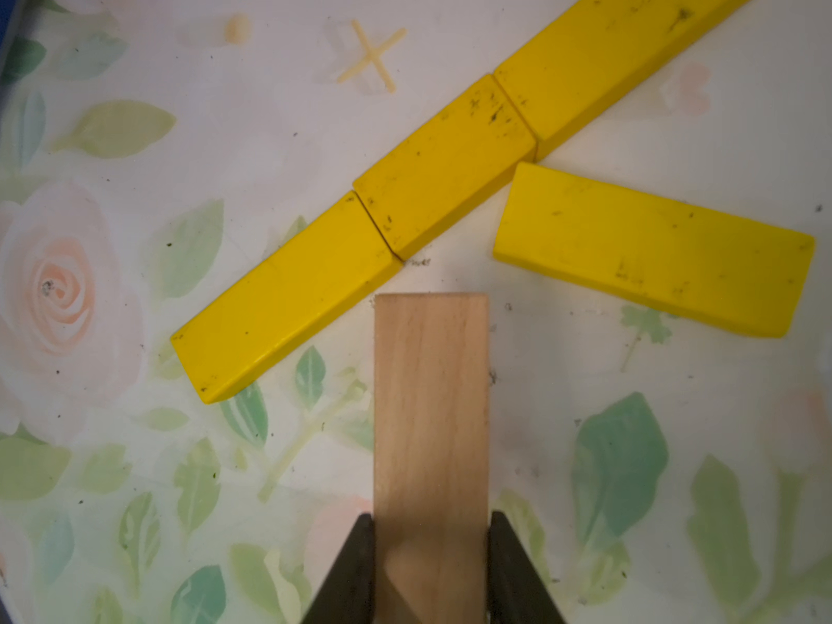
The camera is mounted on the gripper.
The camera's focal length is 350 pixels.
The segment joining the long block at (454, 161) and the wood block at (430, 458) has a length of 3.6 inches.
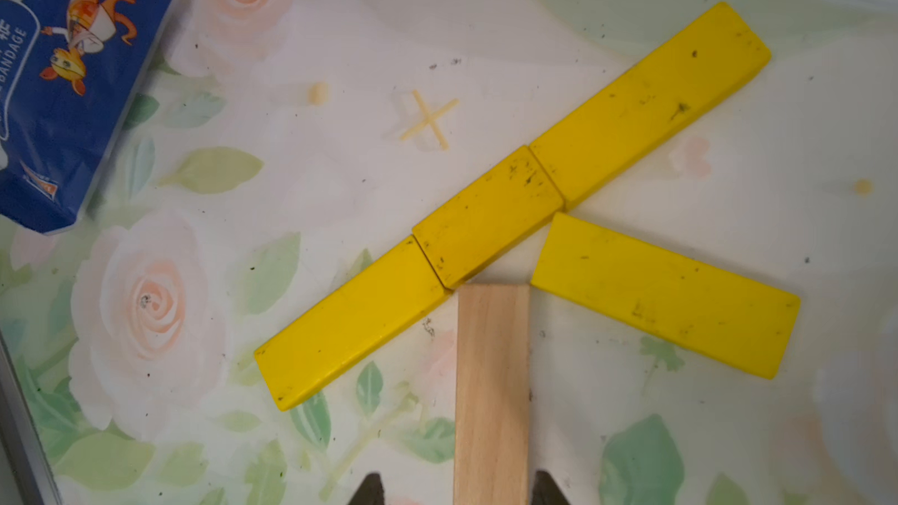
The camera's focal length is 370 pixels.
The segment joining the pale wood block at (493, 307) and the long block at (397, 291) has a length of 1.7 inches.
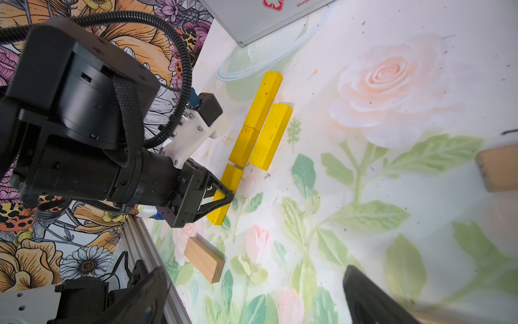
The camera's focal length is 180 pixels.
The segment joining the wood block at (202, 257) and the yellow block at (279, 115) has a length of 9.2 inches.
